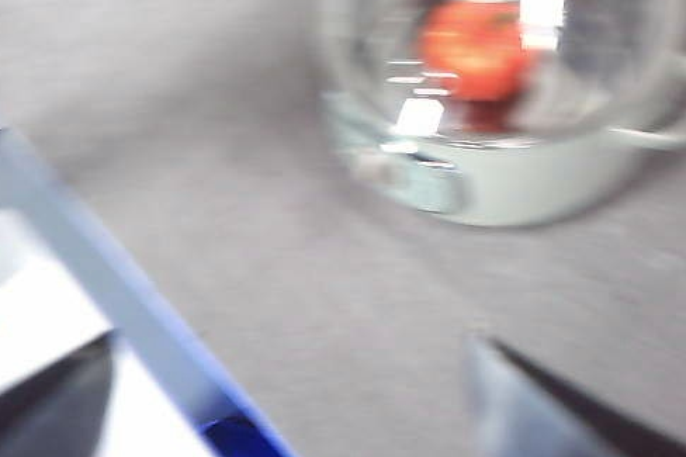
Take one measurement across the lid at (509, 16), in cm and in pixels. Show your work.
Actual size ≈ 23.2 cm
Edge pixels: (322, 16), (685, 16)
Size in the image = 685 - 322 = 363 px
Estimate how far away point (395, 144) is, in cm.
42.0
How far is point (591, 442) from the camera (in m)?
0.087
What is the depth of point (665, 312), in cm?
45.0
